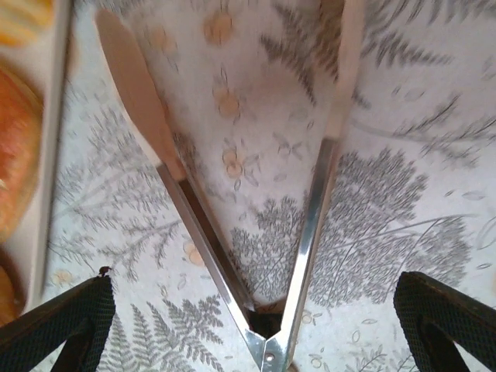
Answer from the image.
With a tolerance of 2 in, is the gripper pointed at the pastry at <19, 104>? no
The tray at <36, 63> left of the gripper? yes
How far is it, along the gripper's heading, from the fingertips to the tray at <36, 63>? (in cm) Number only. 14.3
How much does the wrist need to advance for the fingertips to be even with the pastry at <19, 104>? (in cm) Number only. 11.5
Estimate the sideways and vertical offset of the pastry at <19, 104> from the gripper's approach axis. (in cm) left: 14.3; up: 3.6
